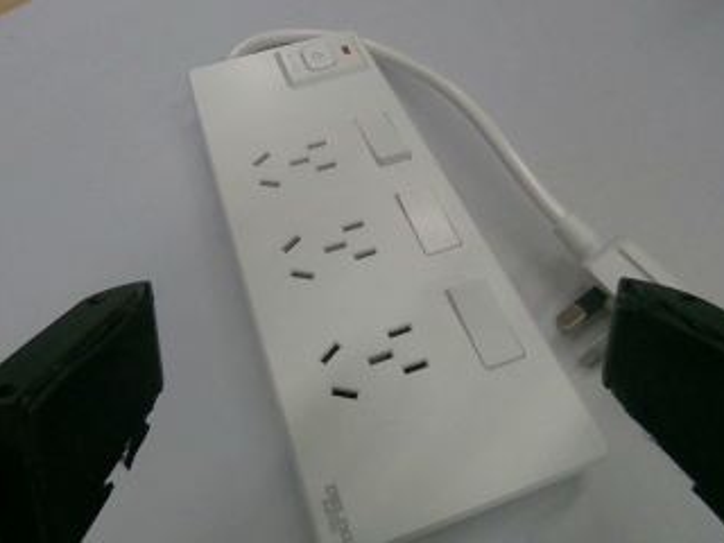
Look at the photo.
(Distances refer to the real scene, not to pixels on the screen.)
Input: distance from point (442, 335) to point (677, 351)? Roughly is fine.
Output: 8cm
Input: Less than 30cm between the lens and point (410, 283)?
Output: Yep
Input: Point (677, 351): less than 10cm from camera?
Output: Yep
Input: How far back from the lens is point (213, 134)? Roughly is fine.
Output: 20cm
